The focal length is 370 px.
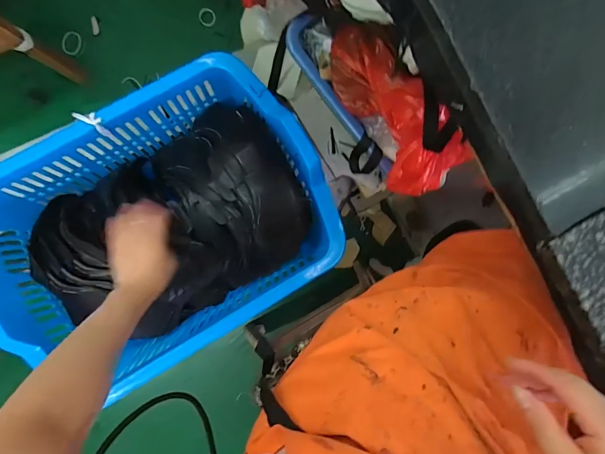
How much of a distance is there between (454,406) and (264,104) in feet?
1.640

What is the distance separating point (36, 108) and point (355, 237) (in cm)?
96.7

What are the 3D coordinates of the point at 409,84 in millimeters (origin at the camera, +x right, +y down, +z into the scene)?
(148, -196, 507)

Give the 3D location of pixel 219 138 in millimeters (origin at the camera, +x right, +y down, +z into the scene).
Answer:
(-127, -137, 581)

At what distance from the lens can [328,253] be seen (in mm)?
614

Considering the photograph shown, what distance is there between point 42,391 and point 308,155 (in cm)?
43.6

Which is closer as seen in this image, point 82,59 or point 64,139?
point 64,139

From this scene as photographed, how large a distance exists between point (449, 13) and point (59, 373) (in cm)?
44.9

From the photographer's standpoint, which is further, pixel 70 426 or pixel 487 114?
pixel 70 426

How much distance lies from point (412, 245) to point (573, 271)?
2.373 ft

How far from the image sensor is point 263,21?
69.1cm

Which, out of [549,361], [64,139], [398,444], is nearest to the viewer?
[398,444]

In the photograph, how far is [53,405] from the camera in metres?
0.323

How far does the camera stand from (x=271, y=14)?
0.664 metres

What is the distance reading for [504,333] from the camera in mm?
393

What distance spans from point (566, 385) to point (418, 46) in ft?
0.964

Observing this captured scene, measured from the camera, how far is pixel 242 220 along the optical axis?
24.65 inches

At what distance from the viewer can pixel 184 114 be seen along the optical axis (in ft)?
2.223

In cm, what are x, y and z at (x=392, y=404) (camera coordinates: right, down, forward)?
(8.3, 16.2, 33.6)

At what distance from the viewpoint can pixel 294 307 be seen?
40.31 inches

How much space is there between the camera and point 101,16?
3.146ft

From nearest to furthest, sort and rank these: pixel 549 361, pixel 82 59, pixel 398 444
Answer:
pixel 398 444 < pixel 549 361 < pixel 82 59

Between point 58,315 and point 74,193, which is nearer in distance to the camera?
point 58,315
